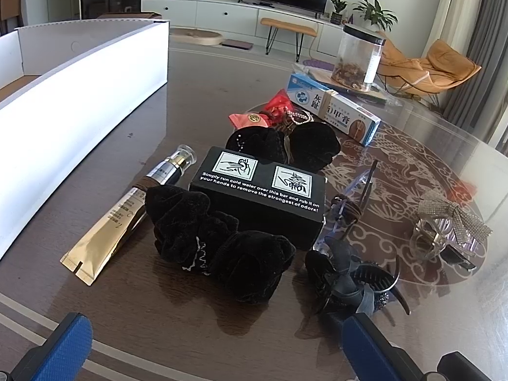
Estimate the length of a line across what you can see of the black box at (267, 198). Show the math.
True span ≈ 9.8 cm
Opposite edges: (195, 175), (323, 216)
Span in pixels = √((323 - 195)² + (216 - 175)²) = 134 px
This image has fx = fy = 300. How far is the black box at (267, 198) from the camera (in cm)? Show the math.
Distance from the camera = focal length · true span / span in pixels = 300 · 9.8 / 134 = 21.9 cm
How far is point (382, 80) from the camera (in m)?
1.591
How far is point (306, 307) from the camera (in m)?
0.194
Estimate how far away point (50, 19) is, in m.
3.025
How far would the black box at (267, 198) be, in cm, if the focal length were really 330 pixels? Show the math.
Distance from the camera = focal length · true span / span in pixels = 330 · 9.8 / 134 = 24.1 cm
